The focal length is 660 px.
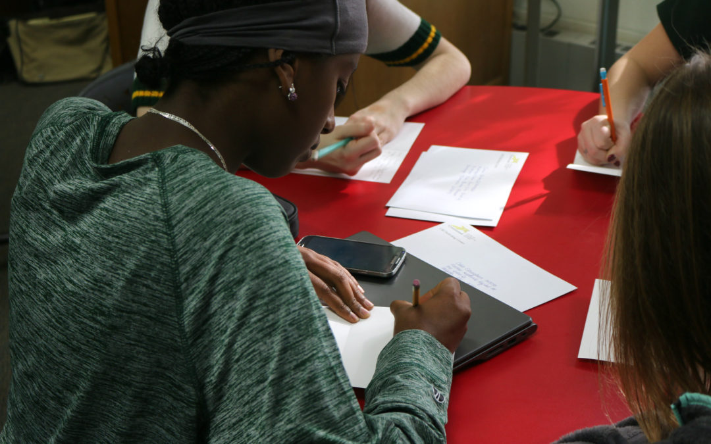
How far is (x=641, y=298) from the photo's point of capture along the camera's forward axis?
0.69 metres

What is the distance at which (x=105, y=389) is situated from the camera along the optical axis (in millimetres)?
697

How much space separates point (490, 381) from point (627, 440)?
0.19 m

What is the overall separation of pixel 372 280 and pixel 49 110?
532 mm

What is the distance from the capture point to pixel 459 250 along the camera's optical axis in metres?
1.13

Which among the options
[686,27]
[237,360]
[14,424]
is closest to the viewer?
[237,360]

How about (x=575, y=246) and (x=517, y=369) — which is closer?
(x=517, y=369)

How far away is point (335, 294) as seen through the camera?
3.21 ft

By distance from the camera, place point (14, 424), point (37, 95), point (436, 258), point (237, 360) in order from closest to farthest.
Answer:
point (237, 360) → point (14, 424) → point (436, 258) → point (37, 95)

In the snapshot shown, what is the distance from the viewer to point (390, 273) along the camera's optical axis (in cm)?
103

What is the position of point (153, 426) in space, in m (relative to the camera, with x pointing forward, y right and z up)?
(0.70, -0.21, -0.22)

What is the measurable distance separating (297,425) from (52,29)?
4.16 m

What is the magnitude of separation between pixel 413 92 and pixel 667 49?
62cm

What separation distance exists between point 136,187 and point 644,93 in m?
1.34

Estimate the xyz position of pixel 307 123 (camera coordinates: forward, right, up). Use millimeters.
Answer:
(881, -64, 131)

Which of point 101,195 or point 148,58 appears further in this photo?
point 148,58

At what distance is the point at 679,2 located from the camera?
1.57 meters

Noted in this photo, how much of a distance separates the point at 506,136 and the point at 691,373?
0.91 metres

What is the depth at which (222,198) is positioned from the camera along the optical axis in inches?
25.5

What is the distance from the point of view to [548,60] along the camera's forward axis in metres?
3.41

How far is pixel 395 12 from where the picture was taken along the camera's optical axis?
1.73 m

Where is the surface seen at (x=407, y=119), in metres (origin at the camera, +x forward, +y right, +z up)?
(1.66, 0.13, 0.26)

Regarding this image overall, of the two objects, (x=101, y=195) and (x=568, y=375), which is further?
(x=568, y=375)
